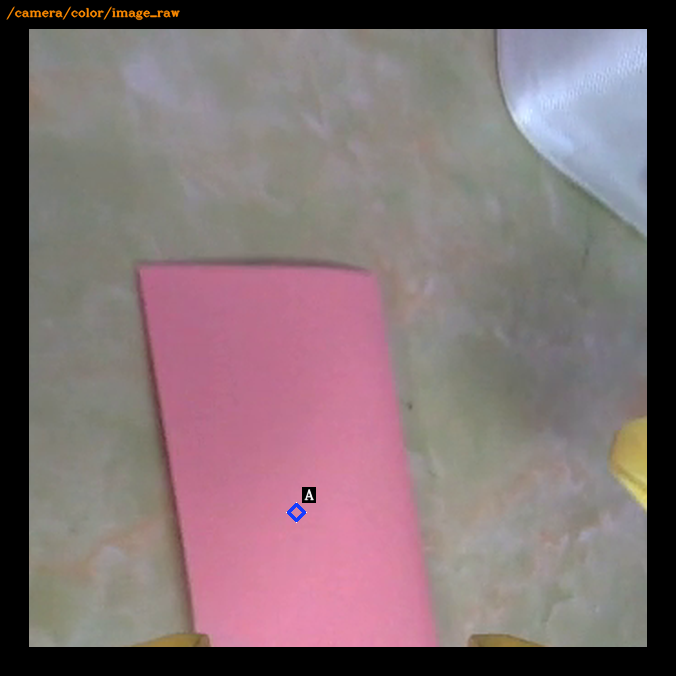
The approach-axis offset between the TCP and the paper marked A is 11.8 centimeters.
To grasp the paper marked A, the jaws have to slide left.
